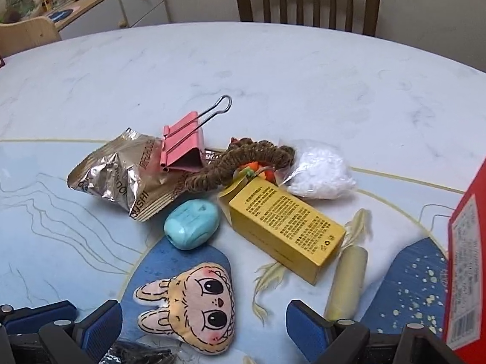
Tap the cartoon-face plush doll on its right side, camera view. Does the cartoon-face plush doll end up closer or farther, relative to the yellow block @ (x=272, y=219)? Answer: Farther
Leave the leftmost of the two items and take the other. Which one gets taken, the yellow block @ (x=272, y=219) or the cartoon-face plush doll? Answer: The yellow block
